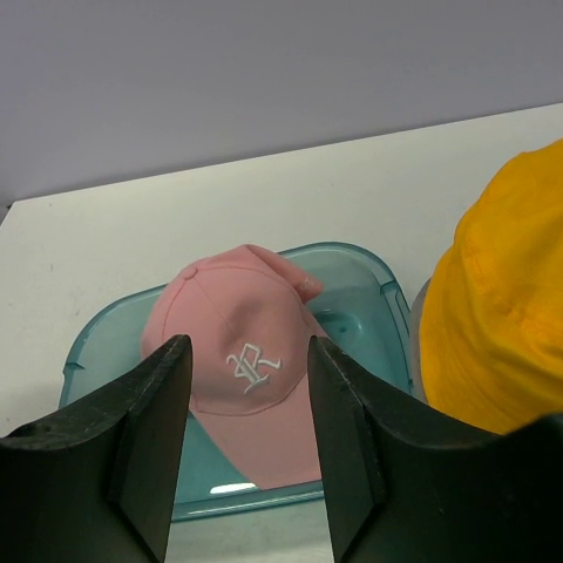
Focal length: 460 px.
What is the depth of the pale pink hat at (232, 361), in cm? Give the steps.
Actual span ≈ 20.5 cm
Edges: (229, 459), (236, 249)
Span in pixels = sqrt((236 - 229)^2 + (459 - 249)^2) = 210 px
Distance = focal length * actual span / span in pixels = 460 * 20.5 / 210 = 44.9 cm
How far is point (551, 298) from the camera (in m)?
0.22
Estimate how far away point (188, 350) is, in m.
0.15
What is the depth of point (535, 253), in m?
0.23
